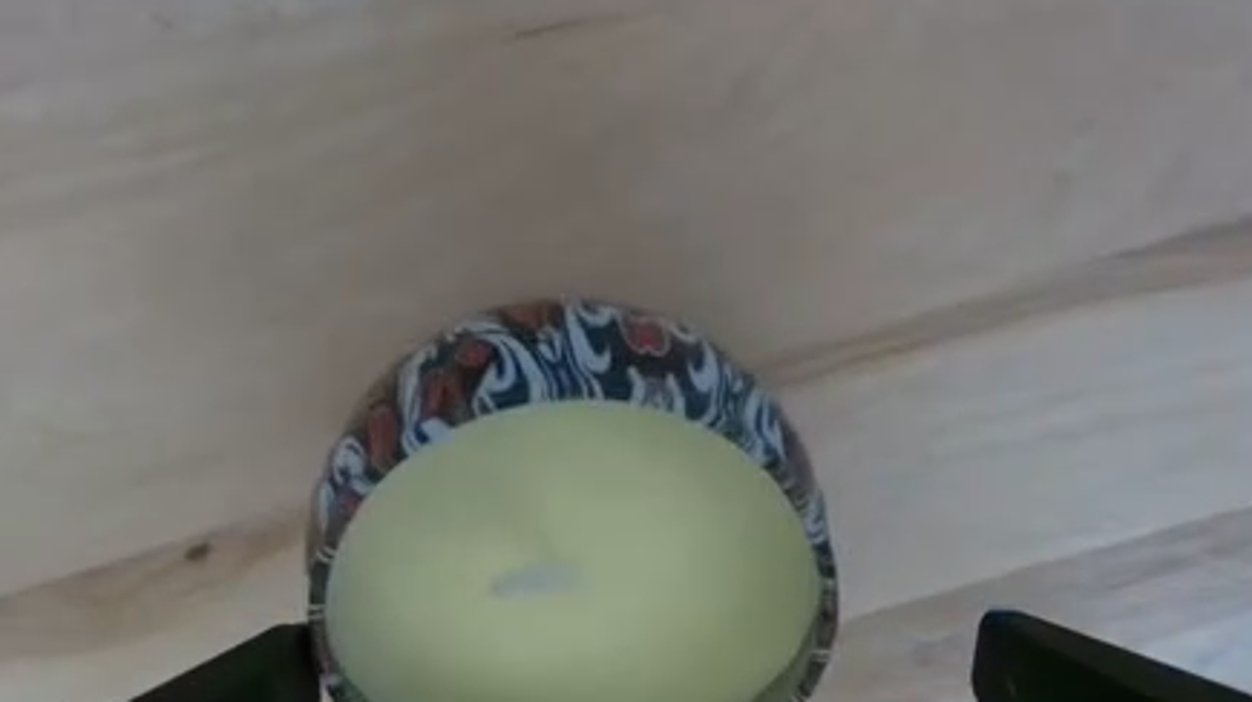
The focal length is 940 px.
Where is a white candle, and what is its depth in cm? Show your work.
Position in the image: (577, 582)
Opposite edges: (370, 701), (765, 475)
Size in pixels = √((765 − 370)² + (701 − 475)²) = 455 px
Physical size ≈ 5.4 cm
Depth = focal length × physical size / size in pixels = 940 × 5.4 / 455 = 11.2 cm
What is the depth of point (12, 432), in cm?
13.0
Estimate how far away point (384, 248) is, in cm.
11.9
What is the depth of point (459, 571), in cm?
10.6
